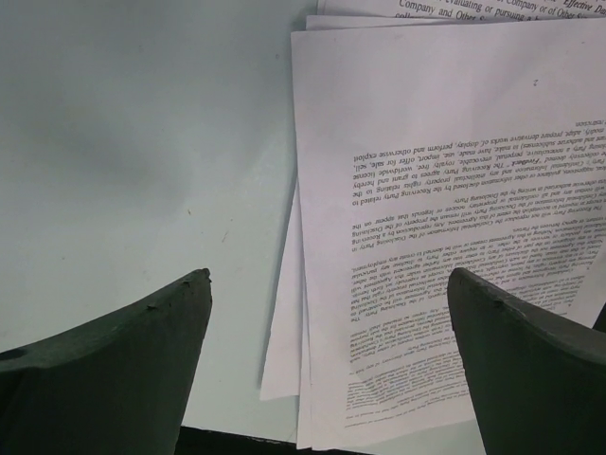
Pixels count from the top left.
Give the depth of the sheets at pixel (457, 190) relative to the camera.
A. 36 centimeters
B. 19 centimeters
C. 127 centimeters
D. 68 centimeters
Answer: B
Estimate how far from the lens point (546, 174) is.
A. 139 centimeters
B. 73 centimeters
C. 20 centimeters
D. 38 centimeters
Answer: C
Give the depth of point (201, 324) relative to the camera.
A. 29 centimeters
B. 14 centimeters
Answer: B
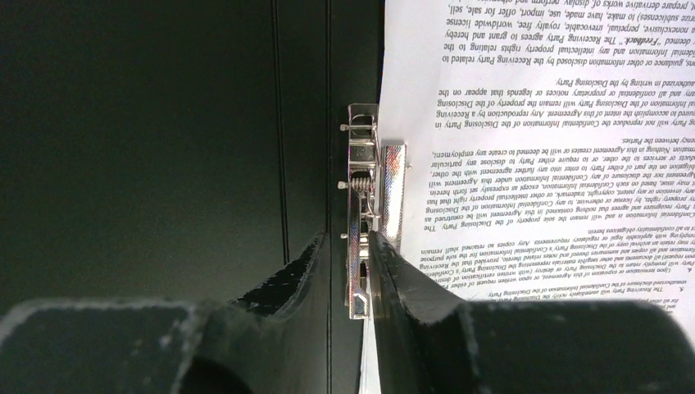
Give the depth of the metal clip at pixel (363, 205) relative to the camera.
A. 8 centimeters
B. 16 centimeters
Answer: B
Estimate how far from the lens point (29, 89) is.
A. 6 centimeters
B. 13 centimeters
Answer: B
Give the depth of point (544, 110) relative to the camera.
A. 10 centimeters
B. 15 centimeters
Answer: B
